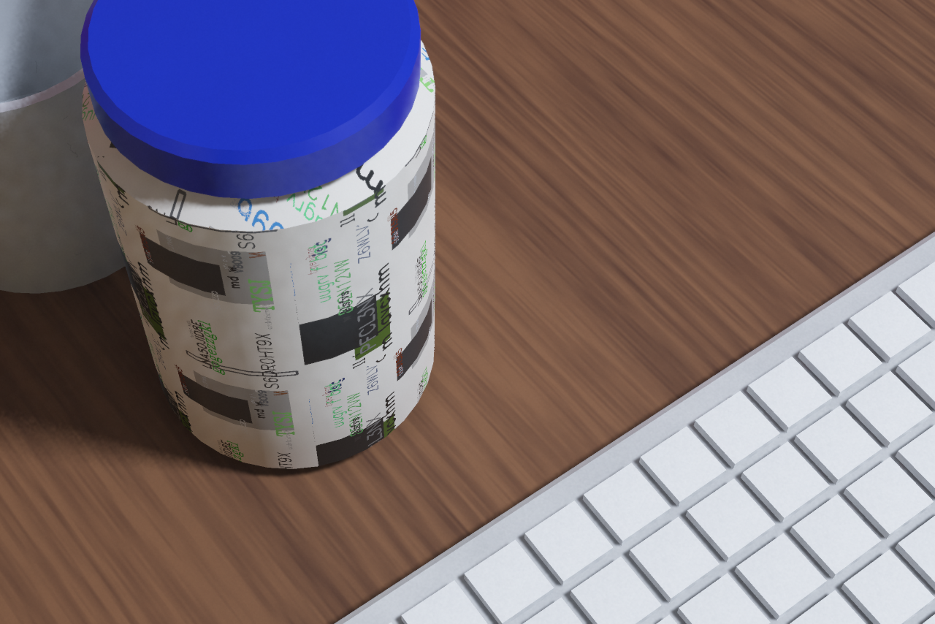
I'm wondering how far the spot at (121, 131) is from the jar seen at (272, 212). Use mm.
About 34 mm, straight-line.
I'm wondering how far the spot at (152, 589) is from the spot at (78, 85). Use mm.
About 131 mm, straight-line.
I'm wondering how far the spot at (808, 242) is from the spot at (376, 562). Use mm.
About 166 mm, straight-line.
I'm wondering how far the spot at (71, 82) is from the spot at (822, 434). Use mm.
About 216 mm, straight-line.
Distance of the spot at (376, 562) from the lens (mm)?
Approximately 388 mm.
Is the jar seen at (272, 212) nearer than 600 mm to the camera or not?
Yes
